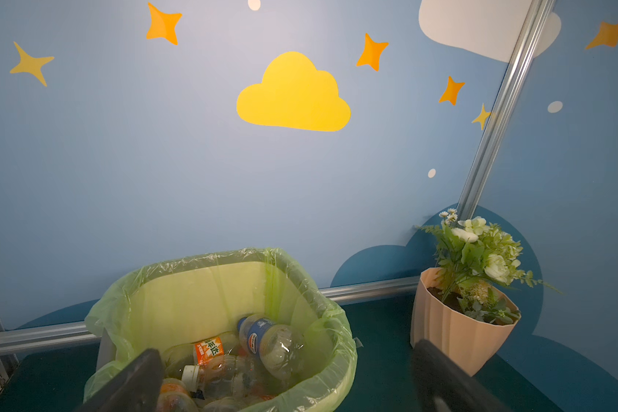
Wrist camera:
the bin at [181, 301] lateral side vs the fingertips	left
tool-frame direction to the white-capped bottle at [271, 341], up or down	down
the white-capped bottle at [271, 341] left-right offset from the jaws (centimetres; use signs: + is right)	-1.1
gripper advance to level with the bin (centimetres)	22.9
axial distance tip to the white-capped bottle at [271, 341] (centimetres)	17.5
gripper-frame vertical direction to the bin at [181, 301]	down
